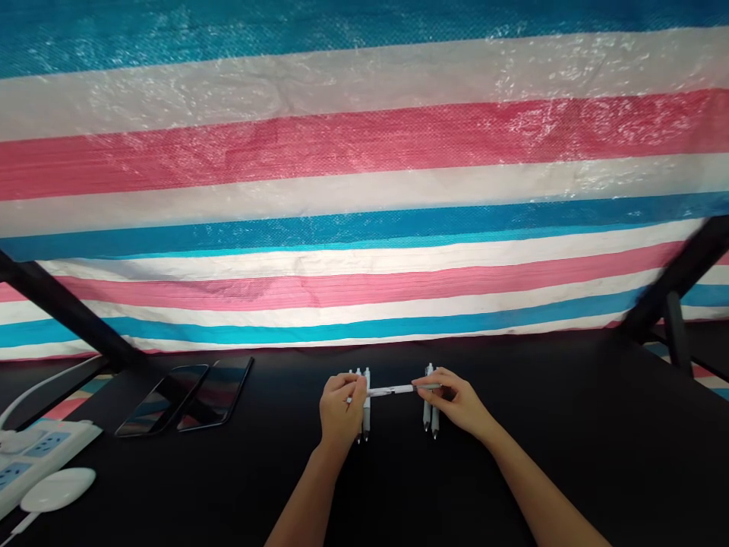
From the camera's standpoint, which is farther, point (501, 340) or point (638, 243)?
point (501, 340)

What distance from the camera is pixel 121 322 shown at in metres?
0.551

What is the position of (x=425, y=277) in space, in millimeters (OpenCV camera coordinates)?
(98, 8, 371)

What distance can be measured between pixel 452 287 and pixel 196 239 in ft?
1.276

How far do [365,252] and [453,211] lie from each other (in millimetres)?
140

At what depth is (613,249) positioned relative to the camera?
356 mm

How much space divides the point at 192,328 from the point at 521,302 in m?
0.642

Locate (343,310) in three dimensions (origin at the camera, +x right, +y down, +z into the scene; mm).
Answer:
(-34, 83, 414)

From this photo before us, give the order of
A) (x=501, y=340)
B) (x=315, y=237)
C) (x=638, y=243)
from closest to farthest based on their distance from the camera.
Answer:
(x=315, y=237) → (x=638, y=243) → (x=501, y=340)

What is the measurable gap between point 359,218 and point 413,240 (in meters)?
0.083

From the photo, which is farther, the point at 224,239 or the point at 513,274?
the point at 513,274

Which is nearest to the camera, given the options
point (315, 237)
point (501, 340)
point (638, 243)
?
point (315, 237)

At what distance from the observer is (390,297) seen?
0.393 meters

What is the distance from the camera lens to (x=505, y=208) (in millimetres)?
294

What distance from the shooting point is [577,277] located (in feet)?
1.297

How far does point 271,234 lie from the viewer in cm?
32.9

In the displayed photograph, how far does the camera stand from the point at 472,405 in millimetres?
323

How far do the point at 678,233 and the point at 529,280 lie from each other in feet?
0.894

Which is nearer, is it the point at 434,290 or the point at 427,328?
the point at 434,290

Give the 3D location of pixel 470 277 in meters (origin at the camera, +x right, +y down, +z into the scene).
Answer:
(0.173, 0.010, 0.376)

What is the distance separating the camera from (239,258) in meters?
0.388

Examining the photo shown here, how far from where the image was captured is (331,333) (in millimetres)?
467

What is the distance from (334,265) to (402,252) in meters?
0.108
